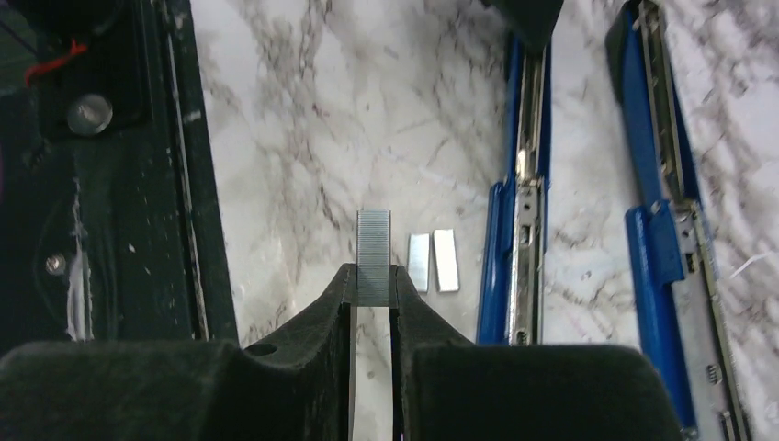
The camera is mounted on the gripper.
measured depth of the short ribbed silver-grey strip @ (371, 218): 15 centimetres
length of the short ribbed silver-grey strip @ (371, 218): 4 centimetres
